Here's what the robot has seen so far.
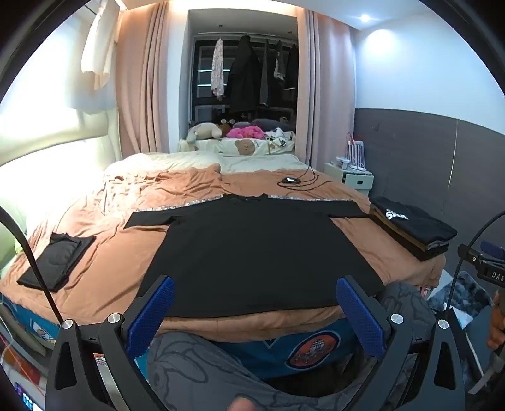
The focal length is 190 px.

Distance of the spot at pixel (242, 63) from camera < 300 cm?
Yes
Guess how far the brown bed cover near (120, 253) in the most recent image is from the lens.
47.1 cm
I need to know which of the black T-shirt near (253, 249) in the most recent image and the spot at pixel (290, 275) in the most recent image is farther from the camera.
The black T-shirt near (253, 249) in the most recent image
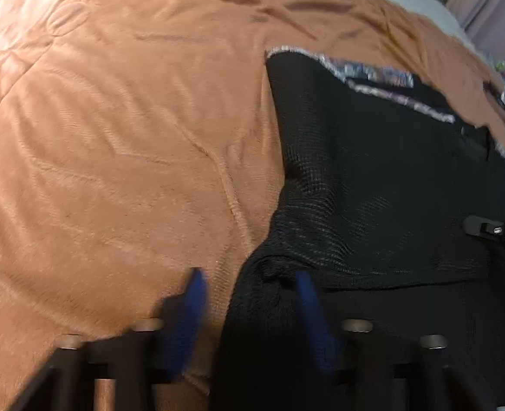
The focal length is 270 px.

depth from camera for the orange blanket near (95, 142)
14.6 cm
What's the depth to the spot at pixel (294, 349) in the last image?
11.0 cm
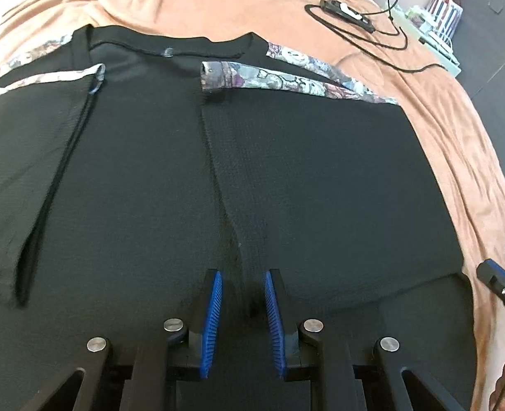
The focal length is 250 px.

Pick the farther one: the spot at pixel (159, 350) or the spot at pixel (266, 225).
The spot at pixel (266, 225)
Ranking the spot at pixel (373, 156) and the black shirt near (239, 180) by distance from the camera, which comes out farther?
The spot at pixel (373, 156)
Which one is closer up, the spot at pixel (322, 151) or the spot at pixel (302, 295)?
The spot at pixel (302, 295)
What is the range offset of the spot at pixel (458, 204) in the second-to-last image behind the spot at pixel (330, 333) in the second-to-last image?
11.8 cm
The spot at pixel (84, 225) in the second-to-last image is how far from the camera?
12.2 cm
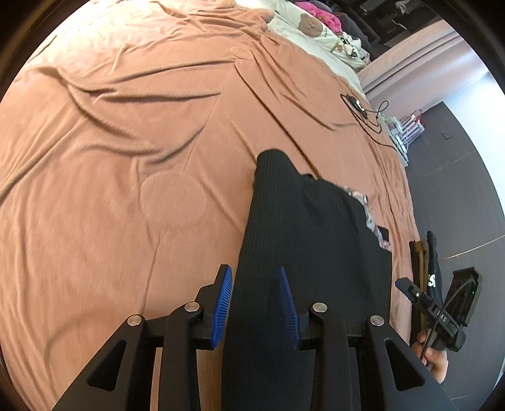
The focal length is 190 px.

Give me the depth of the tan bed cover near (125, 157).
12.8 cm
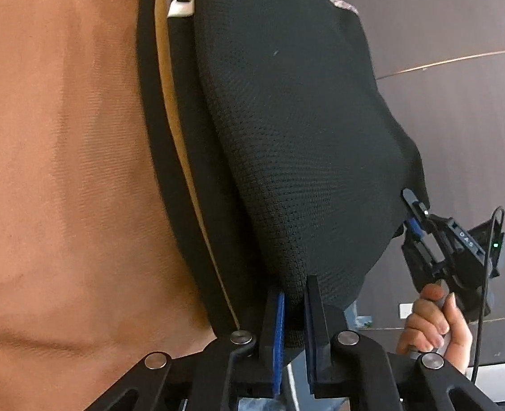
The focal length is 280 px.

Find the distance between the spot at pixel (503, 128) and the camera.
63.8 cm
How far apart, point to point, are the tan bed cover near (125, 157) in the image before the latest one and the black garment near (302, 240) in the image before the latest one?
16.5 cm
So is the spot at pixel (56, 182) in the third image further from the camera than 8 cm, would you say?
Yes
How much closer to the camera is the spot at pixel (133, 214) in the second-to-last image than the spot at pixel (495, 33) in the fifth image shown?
42.4 cm
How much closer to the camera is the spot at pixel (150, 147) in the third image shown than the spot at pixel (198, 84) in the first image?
204.7 cm
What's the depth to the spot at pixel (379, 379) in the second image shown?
5.2 cm
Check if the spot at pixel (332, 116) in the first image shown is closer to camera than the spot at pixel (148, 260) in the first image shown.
No
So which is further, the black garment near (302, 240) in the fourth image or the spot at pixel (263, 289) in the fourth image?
The black garment near (302, 240) in the fourth image
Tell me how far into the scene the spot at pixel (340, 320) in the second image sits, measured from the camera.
7.9 cm
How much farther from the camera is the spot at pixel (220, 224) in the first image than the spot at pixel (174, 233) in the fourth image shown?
51.2 cm
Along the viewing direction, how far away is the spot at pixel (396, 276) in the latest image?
101.1 cm
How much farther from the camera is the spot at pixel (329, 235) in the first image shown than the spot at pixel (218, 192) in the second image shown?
43.3 cm
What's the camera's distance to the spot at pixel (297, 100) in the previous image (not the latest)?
32.8 cm
